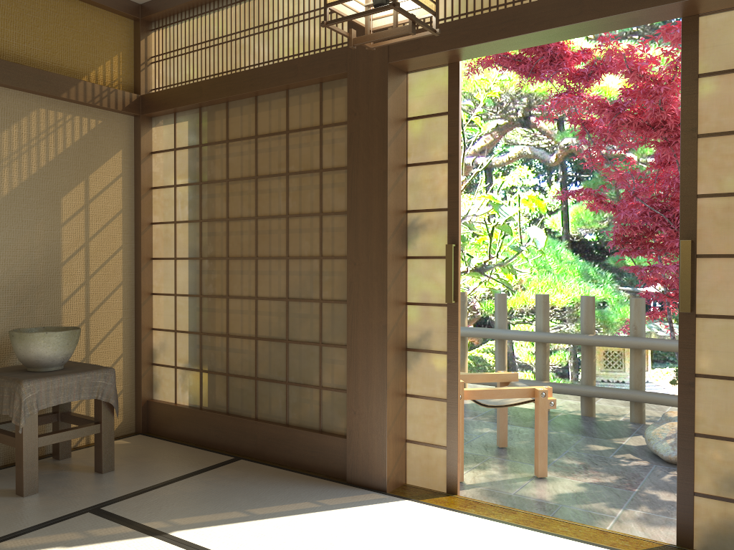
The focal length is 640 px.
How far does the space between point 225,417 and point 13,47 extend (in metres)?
2.57

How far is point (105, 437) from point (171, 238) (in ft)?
4.70

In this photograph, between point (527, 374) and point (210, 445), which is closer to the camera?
point (210, 445)

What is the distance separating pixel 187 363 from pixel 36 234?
4.09 feet

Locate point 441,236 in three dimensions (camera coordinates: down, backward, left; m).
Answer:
(-0.20, -3.33, -0.39)

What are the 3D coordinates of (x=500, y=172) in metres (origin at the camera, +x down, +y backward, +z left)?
(-1.46, -9.06, -1.91)

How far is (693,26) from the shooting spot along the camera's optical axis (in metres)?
2.64

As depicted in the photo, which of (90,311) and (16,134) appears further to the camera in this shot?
(90,311)

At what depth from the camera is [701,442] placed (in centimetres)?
266

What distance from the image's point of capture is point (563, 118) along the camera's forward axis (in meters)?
8.81

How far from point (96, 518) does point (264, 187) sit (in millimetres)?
2014

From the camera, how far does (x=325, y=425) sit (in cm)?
365

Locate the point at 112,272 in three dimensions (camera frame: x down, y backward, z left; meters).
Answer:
(-0.02, -4.34, 1.74)

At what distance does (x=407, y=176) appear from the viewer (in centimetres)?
345

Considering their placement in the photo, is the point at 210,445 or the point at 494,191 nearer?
the point at 210,445

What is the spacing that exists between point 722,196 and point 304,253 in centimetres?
214

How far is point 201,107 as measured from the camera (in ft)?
13.8

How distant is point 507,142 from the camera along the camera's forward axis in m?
9.03

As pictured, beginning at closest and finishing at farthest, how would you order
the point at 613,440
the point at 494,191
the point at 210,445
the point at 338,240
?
the point at 338,240
the point at 210,445
the point at 613,440
the point at 494,191

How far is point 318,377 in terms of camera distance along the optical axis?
367 centimetres

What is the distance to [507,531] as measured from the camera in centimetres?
281

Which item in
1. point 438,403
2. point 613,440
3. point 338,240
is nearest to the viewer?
point 438,403

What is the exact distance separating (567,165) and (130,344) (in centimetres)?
652
